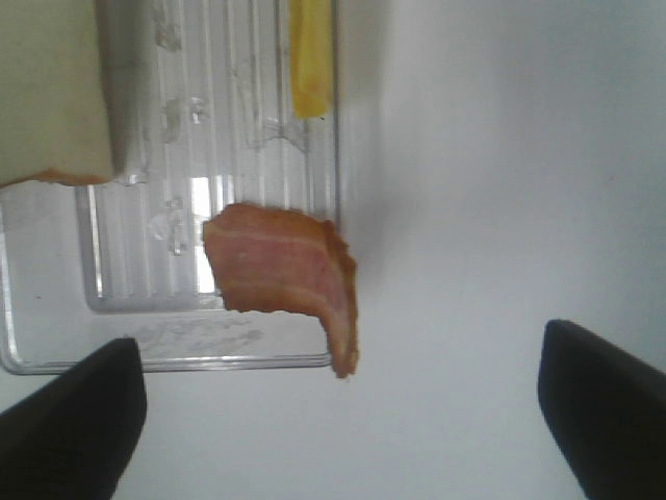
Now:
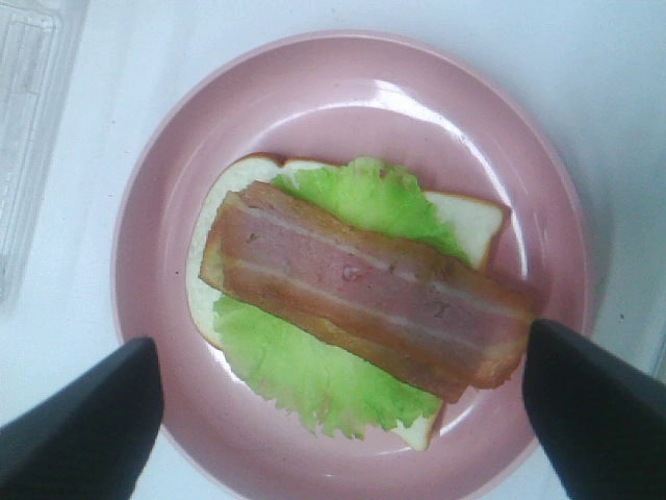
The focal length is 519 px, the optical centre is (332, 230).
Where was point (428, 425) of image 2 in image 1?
out of view
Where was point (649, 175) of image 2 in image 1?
out of view
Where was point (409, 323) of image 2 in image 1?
out of view
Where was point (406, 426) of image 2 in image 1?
out of view
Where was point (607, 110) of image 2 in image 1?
out of view
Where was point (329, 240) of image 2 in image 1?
out of view
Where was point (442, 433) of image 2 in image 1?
out of view
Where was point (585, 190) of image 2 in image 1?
out of view
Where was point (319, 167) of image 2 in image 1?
out of view
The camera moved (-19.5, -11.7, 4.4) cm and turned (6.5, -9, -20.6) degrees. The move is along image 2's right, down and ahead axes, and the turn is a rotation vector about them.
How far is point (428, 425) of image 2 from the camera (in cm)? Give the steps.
Same point in image 1: out of view, so can't triangulate
Estimated depth ≈ 21.9 cm
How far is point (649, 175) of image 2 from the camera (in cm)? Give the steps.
Same point in image 1: out of view, so can't triangulate
Estimated depth ≈ 22.1 cm
